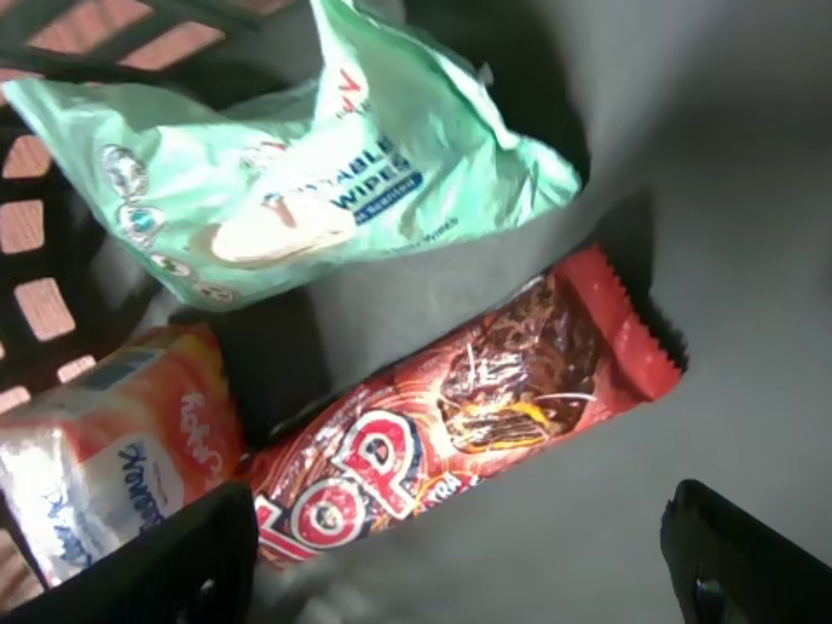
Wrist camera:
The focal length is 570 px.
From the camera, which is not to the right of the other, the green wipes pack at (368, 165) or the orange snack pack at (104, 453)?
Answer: The orange snack pack.
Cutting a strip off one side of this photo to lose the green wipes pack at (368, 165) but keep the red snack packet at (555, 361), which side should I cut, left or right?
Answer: Left.
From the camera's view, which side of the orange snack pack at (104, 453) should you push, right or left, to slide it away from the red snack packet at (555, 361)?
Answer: Right.
